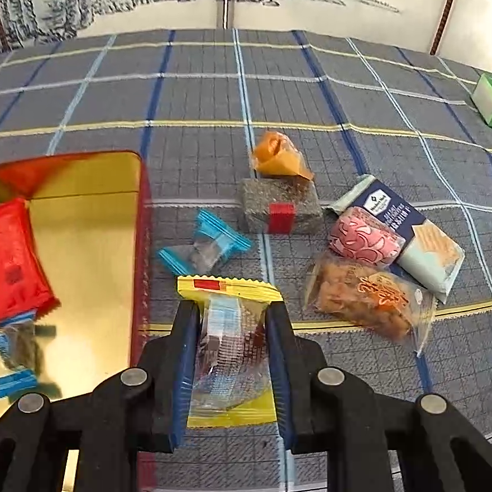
If the photo were read like a map with north at the top, which of the blue candy seen at column 205, row 244 or the blue-ended candy seen at column 18, row 353 would be further north?

The blue candy

If the wrist camera were rolled a half turn about its viewing axis before the shot, which side of the red packet seen at column 10, row 264 would the blue candy seen at column 205, row 244 appear on, left or right?

Left

The gripper is over the blue-ended candy seen at column 18, row 353 and must go to the pink packet seen at column 364, row 239. Which way across the image should it move, left or right?

Right

Suppose a tracker confused the two and placed the blue-ended candy seen at column 18, row 353 at the blue candy seen at column 205, row 244's location. In the image, is its error toward the left or right?

Right

Scanning the photo bottom row first and moving up, which gets encountered later, the orange packet seen at column 278, row 155 or the pink packet seen at column 364, row 239?

The orange packet

